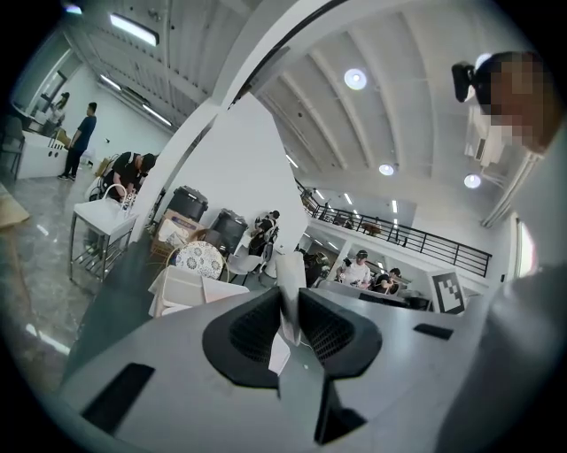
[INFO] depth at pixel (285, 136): 625.5 cm
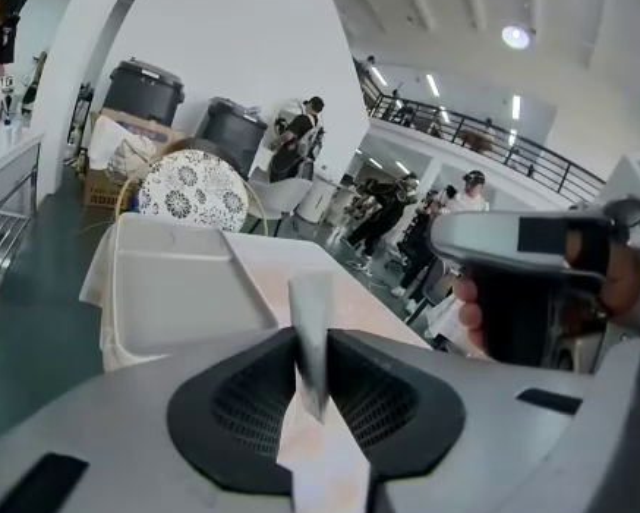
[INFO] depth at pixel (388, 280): 328.4 cm
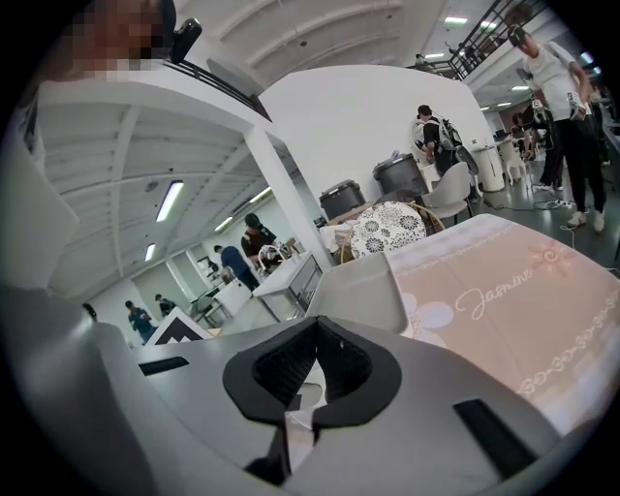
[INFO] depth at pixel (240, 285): 365.4 cm
